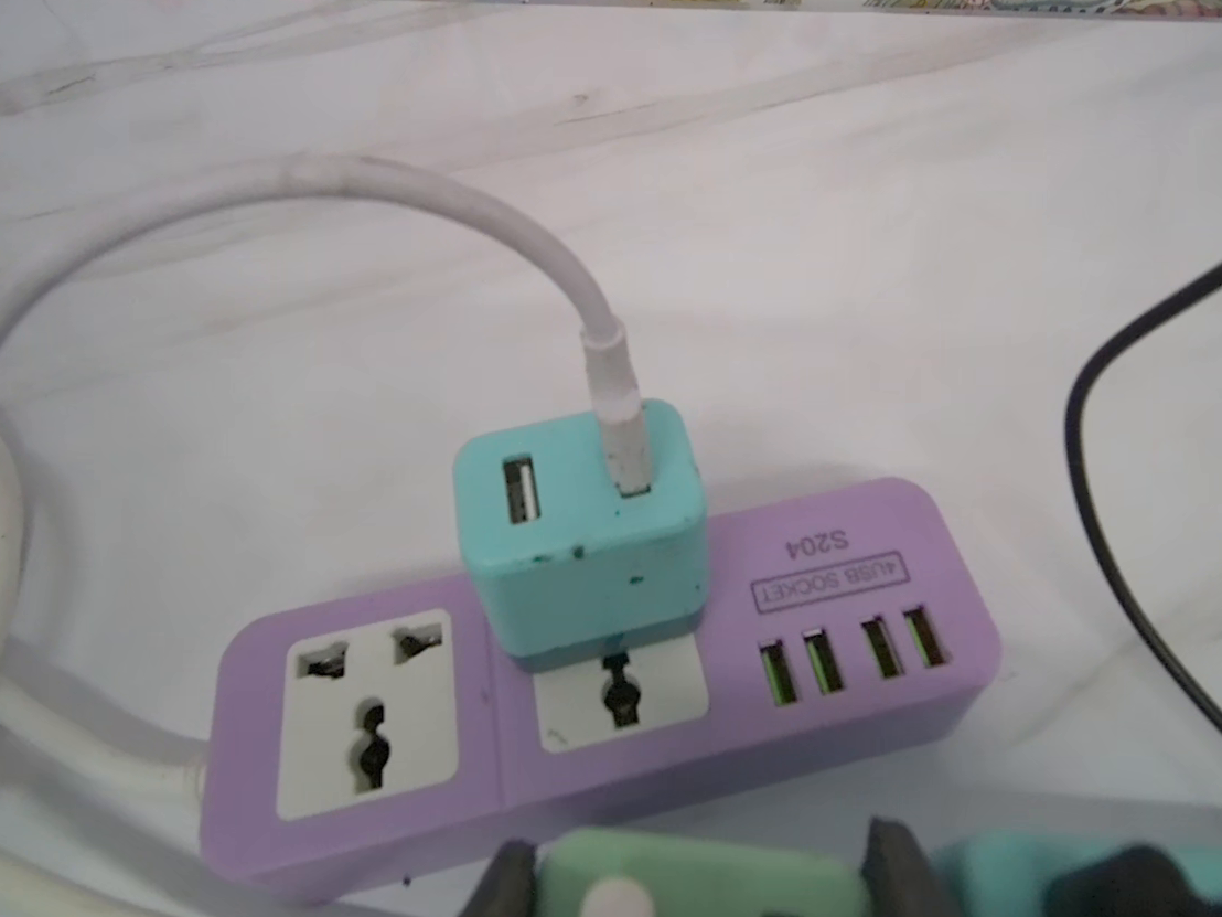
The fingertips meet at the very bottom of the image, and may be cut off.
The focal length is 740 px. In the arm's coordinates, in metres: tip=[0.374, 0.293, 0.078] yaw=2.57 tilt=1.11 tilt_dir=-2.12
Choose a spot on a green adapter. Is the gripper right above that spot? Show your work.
Green adapter: at (717, 885)
Spot straight below the gripper: (673, 895)
Error right in the image ≈ 0.006 m
Error up in the image ≈ -0.001 m
Image right, in the arm's axes = (cos(yaw), sin(yaw)) = (cos(2.57), sin(2.57)) = (-0.841, 0.541)
Image up, in the arm's axes = (-sin(yaw), cos(yaw)) = (-0.541, -0.841)
Move = error right × image right + error up × image up = 0.006 × (-0.841, 0.541) + (-0.001) × (-0.541, -0.841) = (-0.005, 0.004) m
Goal = tip + move = (0.374, 0.293) + (-0.005, 0.004) = (0.369, 0.297) m
Length of the move = √((-0.005)² + 0.004²) = 0.006 m
Lined up (within 0.02 m)? 0.006 < 0.02, so yes
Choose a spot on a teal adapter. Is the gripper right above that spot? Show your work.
Teal adapter: at (581, 525)
Spot straight below the gripper: (673, 895)
Error right in the image ≈ -0.014 m
Error up in the image ≈ 0.048 m
Image right, in the arm's axes = (cos(yaw), sin(yaw)) = (cos(2.57), sin(2.57)) = (-0.841, 0.541)
Image up, in the arm's axes = (-sin(yaw), cos(yaw)) = (-0.541, -0.841)
Move = error right × image right + error up × image up = -0.014 × (-0.841, 0.541) + 0.048 × (-0.541, -0.841) = (-0.014, -0.048) m
Goal = tip + move = (0.374, 0.293) + (-0.014, -0.048) = (0.360, 0.245) m
Length of the move = √((-0.014)² + (-0.048)²) = 0.050 m
Lined up (within 0.02 m)? 0.050 ≥ 0.02, so no
